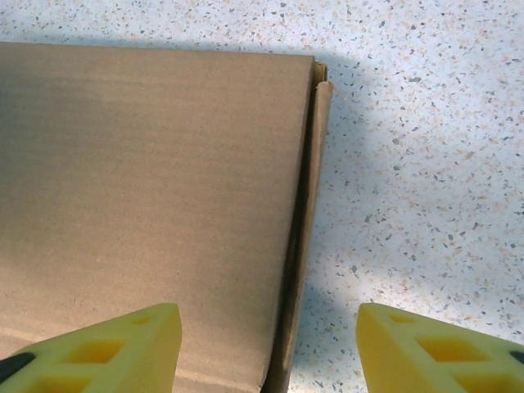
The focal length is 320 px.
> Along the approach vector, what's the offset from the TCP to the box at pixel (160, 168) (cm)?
about 8.1 centimeters
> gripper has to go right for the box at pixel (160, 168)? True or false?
false
